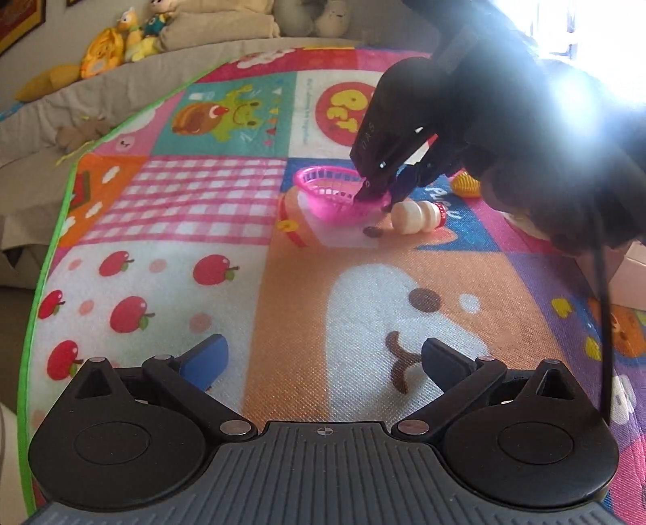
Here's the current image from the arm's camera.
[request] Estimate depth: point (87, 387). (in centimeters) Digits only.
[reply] 6.7
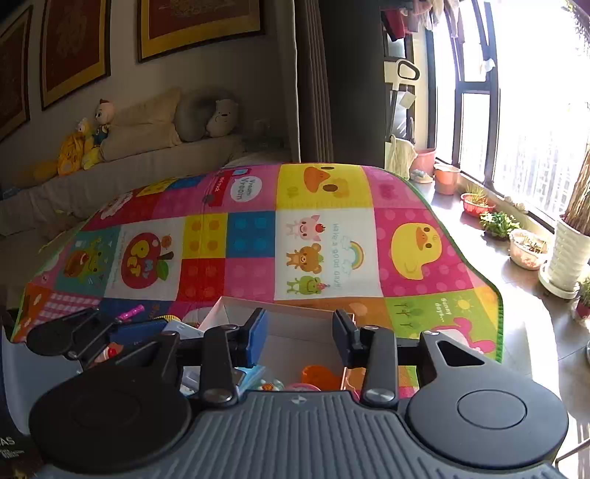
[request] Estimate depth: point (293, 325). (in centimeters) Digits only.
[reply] 38.4
